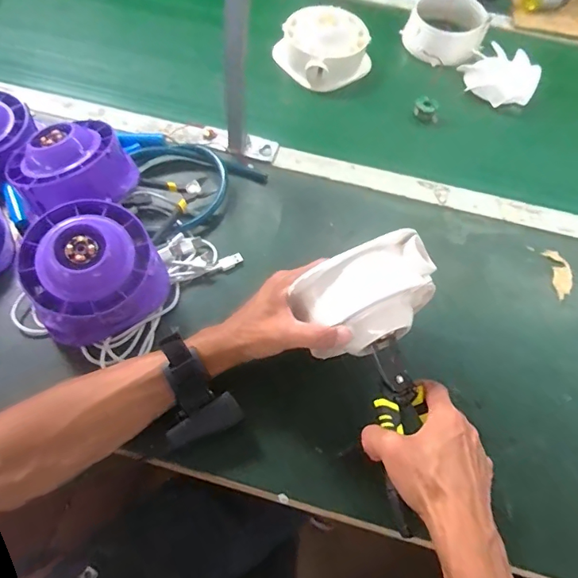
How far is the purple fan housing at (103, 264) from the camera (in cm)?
49.3
